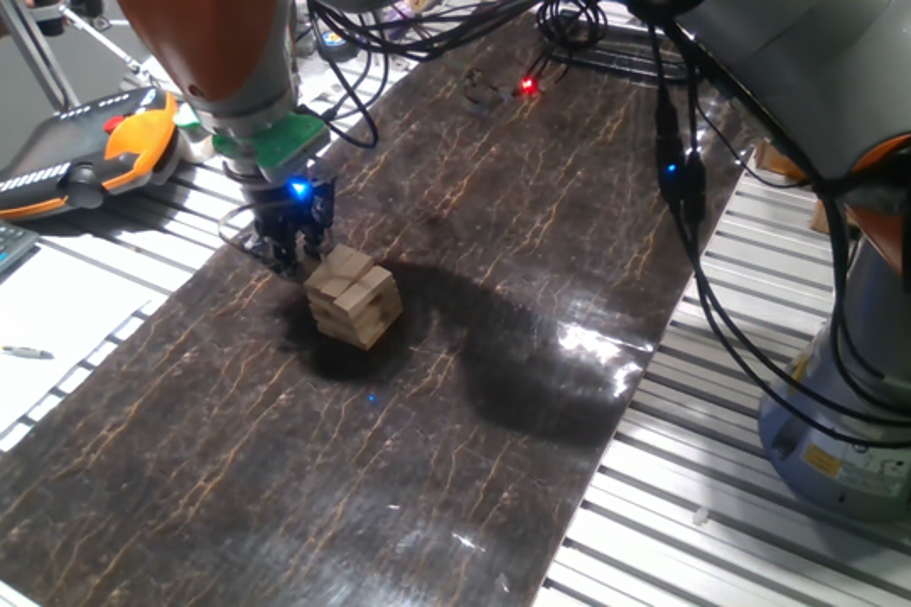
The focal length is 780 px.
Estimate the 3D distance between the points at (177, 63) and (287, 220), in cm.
23.9
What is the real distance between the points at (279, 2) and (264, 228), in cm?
26.8
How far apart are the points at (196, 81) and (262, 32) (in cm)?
7.5
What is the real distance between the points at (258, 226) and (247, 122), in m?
0.16
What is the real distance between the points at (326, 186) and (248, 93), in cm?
22.1
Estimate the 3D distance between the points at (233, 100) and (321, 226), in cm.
25.7
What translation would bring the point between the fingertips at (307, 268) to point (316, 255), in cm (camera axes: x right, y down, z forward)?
1.2, -1.7, -0.4
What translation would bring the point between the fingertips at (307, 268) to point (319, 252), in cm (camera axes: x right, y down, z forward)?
1.8, -2.0, -1.1
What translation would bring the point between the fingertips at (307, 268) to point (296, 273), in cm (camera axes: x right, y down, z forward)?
-0.6, 0.7, -2.8
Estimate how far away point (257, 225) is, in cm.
87.1
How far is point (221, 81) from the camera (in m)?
0.69
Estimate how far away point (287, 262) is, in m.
0.92
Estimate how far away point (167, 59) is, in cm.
67.4
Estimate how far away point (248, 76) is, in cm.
69.6
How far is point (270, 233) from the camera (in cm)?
87.2
